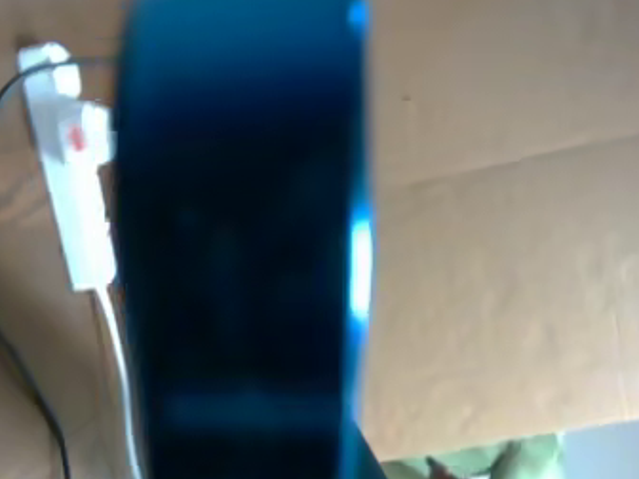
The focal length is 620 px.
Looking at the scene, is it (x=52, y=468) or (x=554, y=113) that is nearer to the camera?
(x=52, y=468)

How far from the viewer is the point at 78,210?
500mm

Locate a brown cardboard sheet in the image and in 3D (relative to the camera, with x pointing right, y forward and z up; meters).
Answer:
(527,143), at (0.287, 0.867, 0.134)

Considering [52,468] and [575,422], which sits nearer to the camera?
[52,468]

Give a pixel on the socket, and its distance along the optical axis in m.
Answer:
(75, 183), 0.497 m

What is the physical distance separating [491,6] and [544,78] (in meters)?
0.123

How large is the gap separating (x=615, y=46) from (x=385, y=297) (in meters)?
0.466

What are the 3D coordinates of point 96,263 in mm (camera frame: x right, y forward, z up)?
(-189, 513, -20)

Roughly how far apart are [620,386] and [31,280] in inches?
31.66

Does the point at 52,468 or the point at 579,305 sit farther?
the point at 579,305

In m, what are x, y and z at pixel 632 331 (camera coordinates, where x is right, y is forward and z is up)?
(0.435, 0.895, -0.127)

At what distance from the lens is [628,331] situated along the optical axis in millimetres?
896

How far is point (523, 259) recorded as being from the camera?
0.890 meters

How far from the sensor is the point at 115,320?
58.3cm

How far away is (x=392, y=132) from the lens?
2.866 feet

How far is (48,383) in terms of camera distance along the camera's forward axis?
0.448 metres

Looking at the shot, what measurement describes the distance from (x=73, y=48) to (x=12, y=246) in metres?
0.276

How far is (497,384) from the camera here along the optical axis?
91.9 centimetres

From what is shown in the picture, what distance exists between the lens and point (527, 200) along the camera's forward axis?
877mm

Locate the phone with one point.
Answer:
(238, 200)
